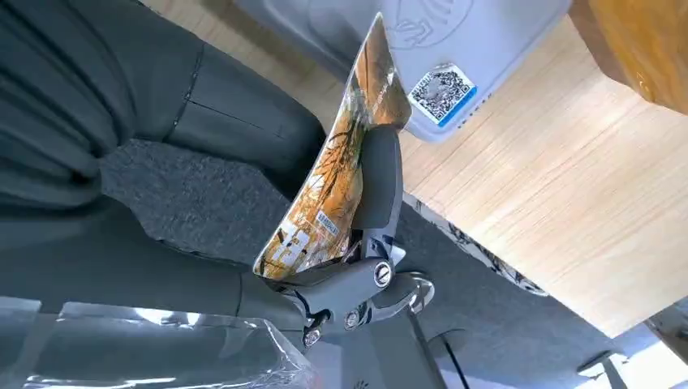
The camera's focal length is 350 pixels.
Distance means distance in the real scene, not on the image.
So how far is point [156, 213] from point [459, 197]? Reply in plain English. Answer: About 107.4 cm.
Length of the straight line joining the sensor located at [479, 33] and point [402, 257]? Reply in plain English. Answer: ~138.8 cm
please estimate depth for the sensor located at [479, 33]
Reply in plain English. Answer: Estimated at 13.5 cm.
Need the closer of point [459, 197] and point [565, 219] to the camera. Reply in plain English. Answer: Point [459, 197], by the look of it.
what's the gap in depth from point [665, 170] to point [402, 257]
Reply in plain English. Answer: Approximately 120.5 cm.
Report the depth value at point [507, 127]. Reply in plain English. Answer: Depth: 20.6 cm.
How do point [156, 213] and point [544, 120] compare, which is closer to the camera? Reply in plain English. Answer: Point [544, 120], I think.
